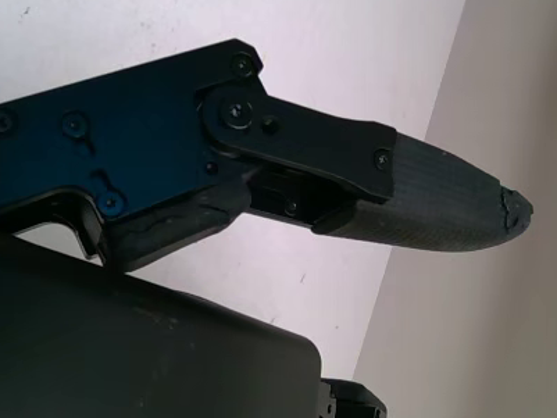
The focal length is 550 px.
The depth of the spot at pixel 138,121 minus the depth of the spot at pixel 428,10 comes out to -0.554 metres.
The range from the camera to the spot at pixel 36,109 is 0.077 metres.
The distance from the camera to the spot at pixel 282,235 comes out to 0.432 metres.
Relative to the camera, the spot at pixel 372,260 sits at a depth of 0.632 metres.
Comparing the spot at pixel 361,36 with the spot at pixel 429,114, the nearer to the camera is the spot at pixel 361,36.
